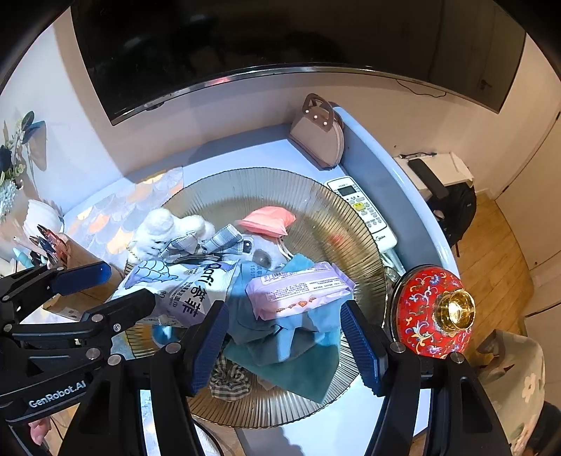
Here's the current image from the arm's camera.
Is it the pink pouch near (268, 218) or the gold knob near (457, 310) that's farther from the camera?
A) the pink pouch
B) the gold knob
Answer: A)
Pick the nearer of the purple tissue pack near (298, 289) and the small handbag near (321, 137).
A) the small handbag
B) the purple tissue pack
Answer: B)
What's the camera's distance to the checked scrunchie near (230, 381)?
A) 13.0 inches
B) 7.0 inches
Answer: B)
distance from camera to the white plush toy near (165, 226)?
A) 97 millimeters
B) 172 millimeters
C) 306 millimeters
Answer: B)
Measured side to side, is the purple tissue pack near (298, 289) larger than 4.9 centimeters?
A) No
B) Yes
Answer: A)
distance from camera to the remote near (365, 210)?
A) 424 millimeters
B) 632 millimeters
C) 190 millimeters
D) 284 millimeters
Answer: D)
